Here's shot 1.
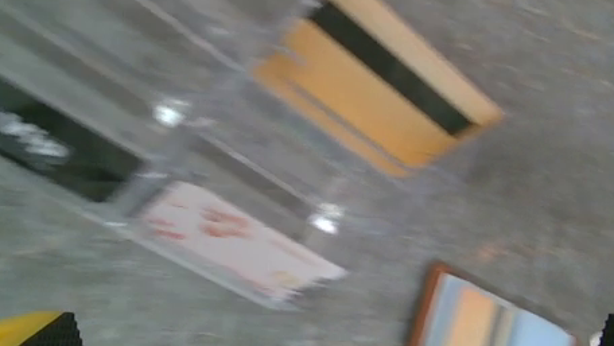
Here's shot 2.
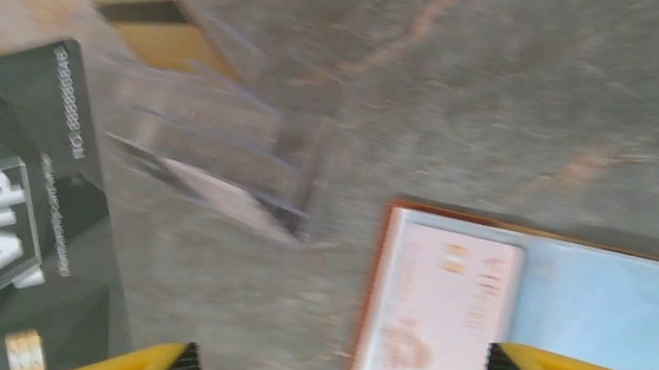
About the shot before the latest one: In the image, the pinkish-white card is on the left.
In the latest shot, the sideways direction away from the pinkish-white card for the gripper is left.
